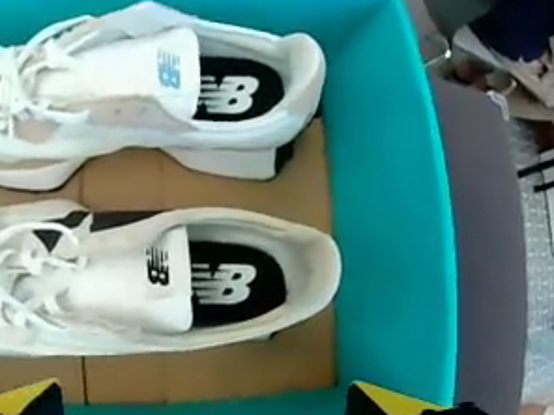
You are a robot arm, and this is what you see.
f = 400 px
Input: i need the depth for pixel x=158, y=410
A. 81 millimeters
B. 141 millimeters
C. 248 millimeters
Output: C
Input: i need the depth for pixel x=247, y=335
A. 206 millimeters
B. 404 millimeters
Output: A
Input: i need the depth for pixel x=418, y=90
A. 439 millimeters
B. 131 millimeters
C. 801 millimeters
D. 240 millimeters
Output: D
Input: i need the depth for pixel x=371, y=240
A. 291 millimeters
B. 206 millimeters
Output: A
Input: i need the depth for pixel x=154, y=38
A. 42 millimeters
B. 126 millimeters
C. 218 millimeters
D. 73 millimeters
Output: C
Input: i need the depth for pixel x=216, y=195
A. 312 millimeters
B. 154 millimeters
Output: A
